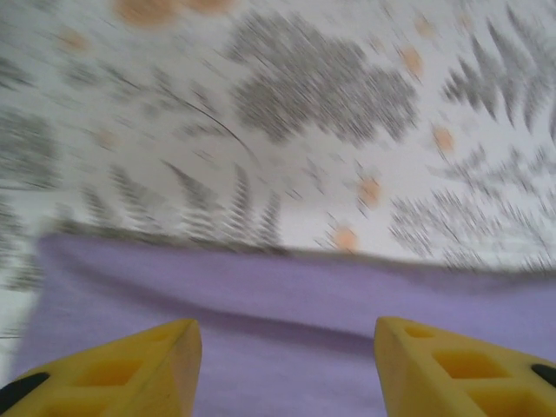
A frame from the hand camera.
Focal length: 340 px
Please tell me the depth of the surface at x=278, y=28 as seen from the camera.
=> The camera is separated from the surface at x=278, y=28 by 0.223 m.
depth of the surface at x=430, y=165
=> The distance from the camera to the surface at x=430, y=165 is 0.217 m.
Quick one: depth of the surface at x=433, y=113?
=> The surface at x=433, y=113 lies at roughly 0.223 m from the camera.
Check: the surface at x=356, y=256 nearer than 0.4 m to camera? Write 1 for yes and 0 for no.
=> 1
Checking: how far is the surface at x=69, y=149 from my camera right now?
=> The distance between the lens and the surface at x=69, y=149 is 0.200 m.
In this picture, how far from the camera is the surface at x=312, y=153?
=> The surface at x=312, y=153 lies at roughly 0.212 m from the camera.
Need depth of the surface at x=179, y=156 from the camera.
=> Along the camera's viewing axis, the surface at x=179, y=156 is 0.205 m out.
